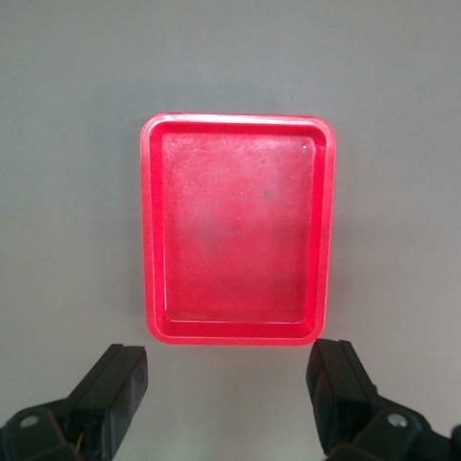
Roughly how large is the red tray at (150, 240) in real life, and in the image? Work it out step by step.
Actual size ≈ 33.1 cm
Edge pixels: (235, 345), (238, 115)
Apparent size = √((238 − 235)² + (345 − 115)²) = 230 px
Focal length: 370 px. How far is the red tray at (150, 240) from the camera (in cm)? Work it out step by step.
Distance = focal length × actual size / apparent size = 370 × 33.1 / 230 = 53.2 cm
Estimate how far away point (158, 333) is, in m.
0.548
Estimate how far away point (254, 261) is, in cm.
55.9
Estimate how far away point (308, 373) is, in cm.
19.7
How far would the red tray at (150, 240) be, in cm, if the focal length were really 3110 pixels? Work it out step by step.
Distance = focal length × actual size / apparent size = 3110 × 33.1 / 230 = 447.6 cm
